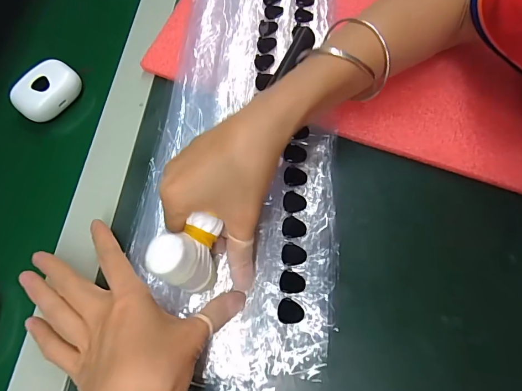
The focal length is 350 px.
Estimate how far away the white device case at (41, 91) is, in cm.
32.8
